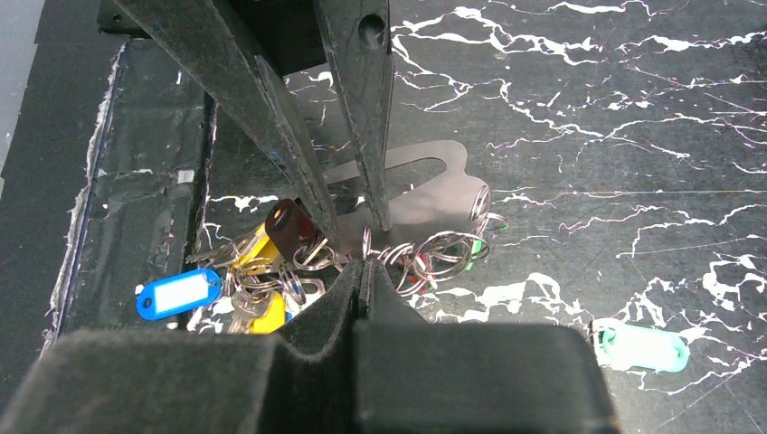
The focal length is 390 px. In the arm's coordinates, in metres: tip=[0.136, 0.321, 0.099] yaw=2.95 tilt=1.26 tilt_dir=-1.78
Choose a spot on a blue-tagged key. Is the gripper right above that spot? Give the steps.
Blue-tagged key: at (176, 294)
Where the gripper would land: (363, 306)
Offset right in the image ≈ -0.105 m
Offset up in the image ≈ 0.006 m
Image right, in the arm's axes = (cos(yaw), sin(yaw)) = (cos(2.95), sin(2.95)) = (-0.982, 0.190)
Image up, in the arm's axes = (-sin(yaw), cos(yaw)) = (-0.190, -0.982)
Move = offset right × image right + offset up × image up = -0.105 × (-0.982, 0.190) + 0.006 × (-0.190, -0.982) = (0.102, -0.026) m
New position = tip + move = (0.136, 0.321) + (0.102, -0.026) = (0.238, 0.295) m
Length of the move = √(0.102² + (-0.026)²) = 0.105 m
Lined up (within 0.02 m)? 0.105 ≥ 0.02, so no
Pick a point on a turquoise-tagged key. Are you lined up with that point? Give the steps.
Turquoise-tagged key: at (629, 345)
Where the gripper would land: (363, 306)
Offset right in the image ≈ 0.151 m
Offset up in the image ≈ -0.025 m
Image right, in the arm's axes = (cos(yaw), sin(yaw)) = (cos(2.95), sin(2.95)) = (-0.982, 0.190)
Image up, in the arm's axes = (-sin(yaw), cos(yaw)) = (-0.190, -0.982)
Move = offset right × image right + offset up × image up = 0.151 × (-0.982, 0.190) + (-0.025) × (-0.190, -0.982) = (-0.144, 0.053) m
New position = tip + move = (0.136, 0.321) + (-0.144, 0.053) = (-0.008, 0.374) m
Length of the move = √((-0.144)² + 0.053²) = 0.153 m
Lined up (within 0.02 m)? 0.153 ≥ 0.02, so no
